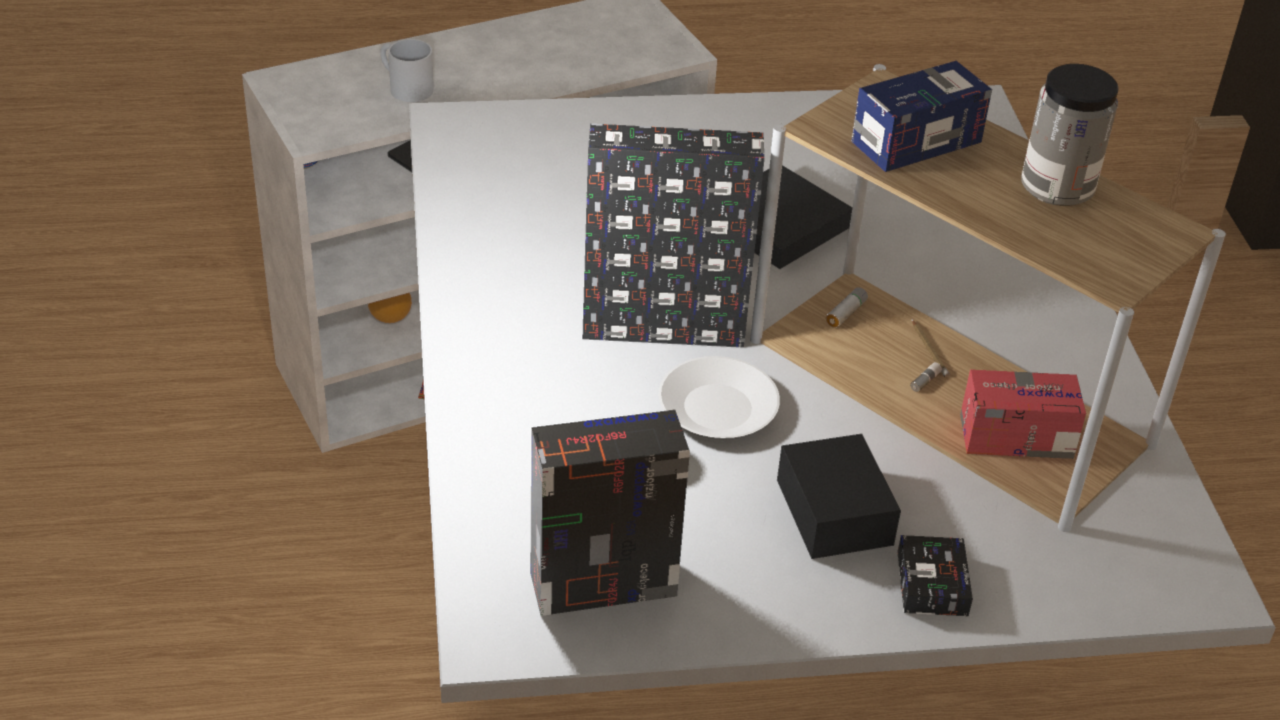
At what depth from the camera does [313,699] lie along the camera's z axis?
299.3 centimetres

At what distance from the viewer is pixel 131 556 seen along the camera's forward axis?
3.213 meters

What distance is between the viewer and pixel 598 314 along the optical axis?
2.237 m

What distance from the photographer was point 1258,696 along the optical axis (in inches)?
121.58

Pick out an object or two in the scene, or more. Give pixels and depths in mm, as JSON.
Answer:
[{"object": "box", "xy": [670, 234], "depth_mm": 2153}]

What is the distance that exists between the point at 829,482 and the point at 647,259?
36.9cm

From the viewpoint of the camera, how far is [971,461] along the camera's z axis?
2.121m

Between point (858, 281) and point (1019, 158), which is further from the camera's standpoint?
point (858, 281)

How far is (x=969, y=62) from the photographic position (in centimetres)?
460.9

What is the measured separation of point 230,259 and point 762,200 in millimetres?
1759

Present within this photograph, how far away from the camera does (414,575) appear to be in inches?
126.35

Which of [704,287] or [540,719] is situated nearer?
[704,287]

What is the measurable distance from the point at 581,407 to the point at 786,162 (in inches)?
23.70

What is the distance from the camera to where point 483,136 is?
2.595 meters

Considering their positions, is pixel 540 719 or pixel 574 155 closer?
pixel 574 155

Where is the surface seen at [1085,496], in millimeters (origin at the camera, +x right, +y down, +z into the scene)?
(516, 158, 2085)

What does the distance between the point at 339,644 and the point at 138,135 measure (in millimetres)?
1641

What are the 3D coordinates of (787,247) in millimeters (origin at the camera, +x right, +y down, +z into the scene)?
(195, -148, 2375)
